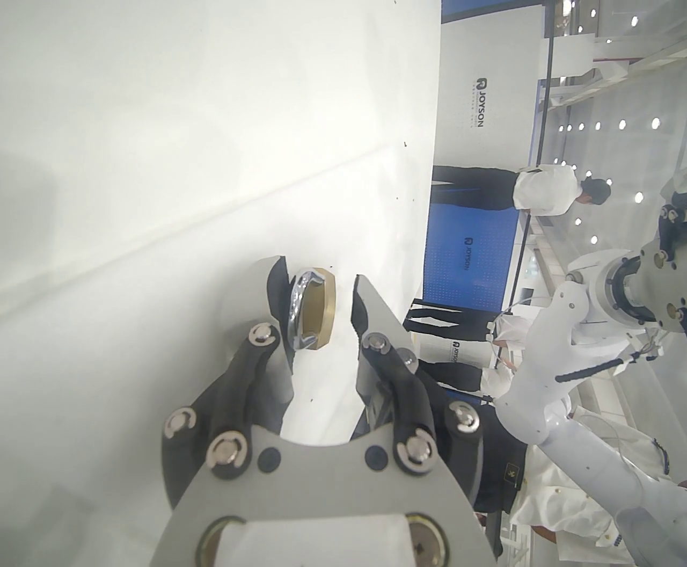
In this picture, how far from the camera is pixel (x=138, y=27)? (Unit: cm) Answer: 6.6 centimetres
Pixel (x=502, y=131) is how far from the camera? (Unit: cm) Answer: 220.7 centimetres
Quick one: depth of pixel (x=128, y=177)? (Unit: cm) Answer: 7.3 centimetres
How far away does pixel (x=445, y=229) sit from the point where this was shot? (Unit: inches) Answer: 114.5 inches
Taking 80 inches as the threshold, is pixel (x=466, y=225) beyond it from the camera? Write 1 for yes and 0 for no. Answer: 1
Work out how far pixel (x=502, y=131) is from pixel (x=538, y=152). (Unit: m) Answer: 0.386 metres
